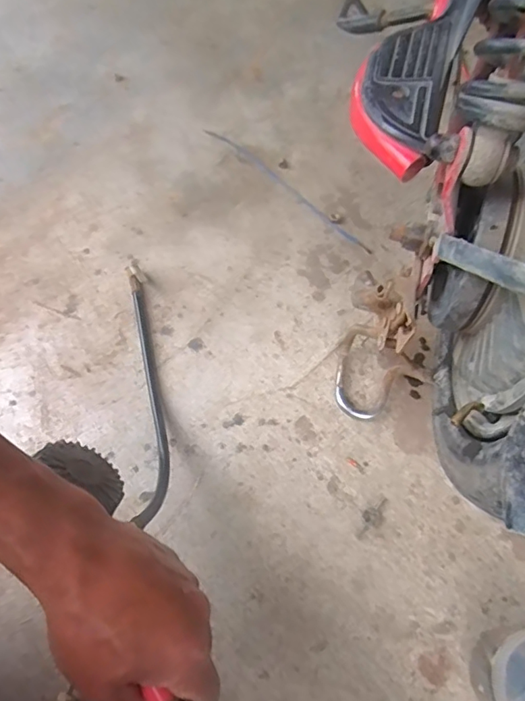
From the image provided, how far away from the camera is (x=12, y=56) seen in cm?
78.7

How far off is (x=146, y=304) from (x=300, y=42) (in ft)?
1.787

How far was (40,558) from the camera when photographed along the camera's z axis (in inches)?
9.93

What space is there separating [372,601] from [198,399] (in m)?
0.265

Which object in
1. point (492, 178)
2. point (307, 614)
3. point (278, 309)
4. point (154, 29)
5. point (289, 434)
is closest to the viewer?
point (492, 178)

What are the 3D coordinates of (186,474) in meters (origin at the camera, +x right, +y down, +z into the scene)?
(-0.079, 0.129, 0.522)

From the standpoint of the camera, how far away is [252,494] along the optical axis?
1.687 feet

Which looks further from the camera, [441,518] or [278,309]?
[278,309]

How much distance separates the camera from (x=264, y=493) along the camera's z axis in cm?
51.6

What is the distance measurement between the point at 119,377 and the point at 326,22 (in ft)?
2.297

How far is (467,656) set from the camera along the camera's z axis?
45.9cm

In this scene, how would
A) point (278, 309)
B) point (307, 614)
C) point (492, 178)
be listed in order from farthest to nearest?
point (278, 309) → point (307, 614) → point (492, 178)

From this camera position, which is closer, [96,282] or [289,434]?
[289,434]

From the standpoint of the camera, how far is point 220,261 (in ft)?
2.055

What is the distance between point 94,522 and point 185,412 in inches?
10.80

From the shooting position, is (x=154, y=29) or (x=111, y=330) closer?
(x=111, y=330)

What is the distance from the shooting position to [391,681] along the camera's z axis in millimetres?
452

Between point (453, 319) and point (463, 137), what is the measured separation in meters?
0.119

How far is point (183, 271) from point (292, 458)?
26.3cm

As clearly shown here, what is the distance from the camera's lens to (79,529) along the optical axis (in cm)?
26.6

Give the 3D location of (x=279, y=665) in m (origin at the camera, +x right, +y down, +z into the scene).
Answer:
(0.015, 0.285, 0.454)

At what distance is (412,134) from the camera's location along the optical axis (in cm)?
35.2

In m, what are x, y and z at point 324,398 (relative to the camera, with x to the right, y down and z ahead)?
(0.069, 0.053, 0.556)
